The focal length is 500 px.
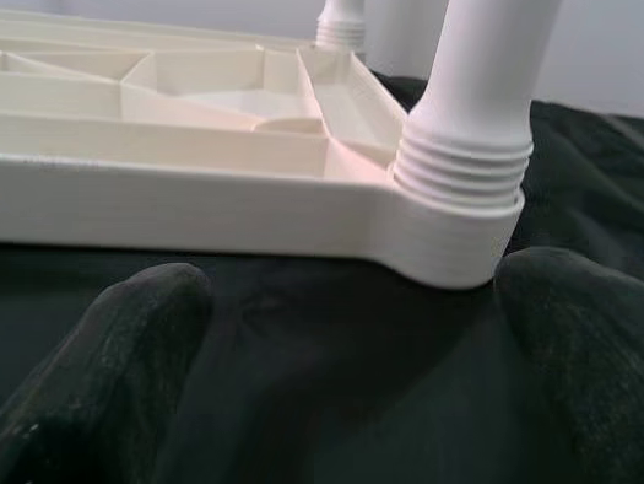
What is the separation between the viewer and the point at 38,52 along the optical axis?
0.954ft

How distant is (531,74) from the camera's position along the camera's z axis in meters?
0.157

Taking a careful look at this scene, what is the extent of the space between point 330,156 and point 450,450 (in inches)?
4.97

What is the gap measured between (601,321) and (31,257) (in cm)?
17.7

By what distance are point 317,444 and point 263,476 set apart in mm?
16

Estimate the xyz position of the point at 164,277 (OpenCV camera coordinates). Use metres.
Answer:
(-0.027, 0.006, 0.084)

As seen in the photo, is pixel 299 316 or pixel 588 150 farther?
pixel 588 150

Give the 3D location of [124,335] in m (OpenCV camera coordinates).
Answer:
(-0.027, 0.013, 0.067)

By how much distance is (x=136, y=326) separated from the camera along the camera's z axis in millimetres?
69

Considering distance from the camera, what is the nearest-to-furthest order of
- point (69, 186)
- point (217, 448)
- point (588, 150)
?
1. point (217, 448)
2. point (69, 186)
3. point (588, 150)

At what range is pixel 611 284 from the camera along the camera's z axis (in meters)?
0.074

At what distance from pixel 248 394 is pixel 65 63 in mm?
263

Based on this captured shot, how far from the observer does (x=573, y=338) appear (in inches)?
2.97

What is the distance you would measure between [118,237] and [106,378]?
12.7cm

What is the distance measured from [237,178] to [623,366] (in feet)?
0.420

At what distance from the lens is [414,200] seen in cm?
17.1

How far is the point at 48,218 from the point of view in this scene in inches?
6.71

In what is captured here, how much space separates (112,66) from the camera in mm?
313

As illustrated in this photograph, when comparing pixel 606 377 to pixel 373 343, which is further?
pixel 373 343

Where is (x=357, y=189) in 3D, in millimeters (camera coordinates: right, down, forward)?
(13, -18, 174)

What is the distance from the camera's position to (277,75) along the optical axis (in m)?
0.388

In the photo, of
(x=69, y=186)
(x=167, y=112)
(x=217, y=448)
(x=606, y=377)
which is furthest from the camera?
(x=167, y=112)

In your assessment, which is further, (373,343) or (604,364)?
(373,343)
